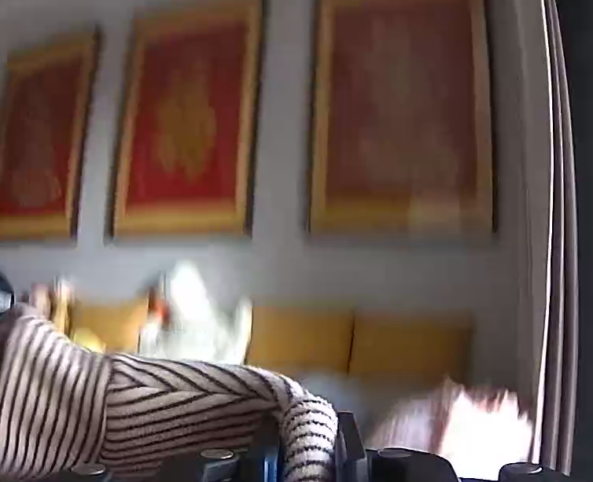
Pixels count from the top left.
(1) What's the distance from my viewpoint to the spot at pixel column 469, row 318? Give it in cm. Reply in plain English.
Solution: The estimated depth of the spot at pixel column 469, row 318 from the camera is 188.7cm.
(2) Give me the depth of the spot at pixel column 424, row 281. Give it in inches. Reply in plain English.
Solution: From the lens, the spot at pixel column 424, row 281 is about 77.3in away.
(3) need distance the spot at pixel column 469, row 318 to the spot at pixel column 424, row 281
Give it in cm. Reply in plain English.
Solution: The 3D distance between the spot at pixel column 469, row 318 and the spot at pixel column 424, row 281 comes to 20.0cm.
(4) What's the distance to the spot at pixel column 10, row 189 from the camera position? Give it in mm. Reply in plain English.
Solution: The spot at pixel column 10, row 189 has a depth from the camera of 2806mm.
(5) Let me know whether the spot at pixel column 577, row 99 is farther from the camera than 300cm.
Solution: no
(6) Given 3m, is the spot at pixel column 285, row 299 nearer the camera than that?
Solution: yes
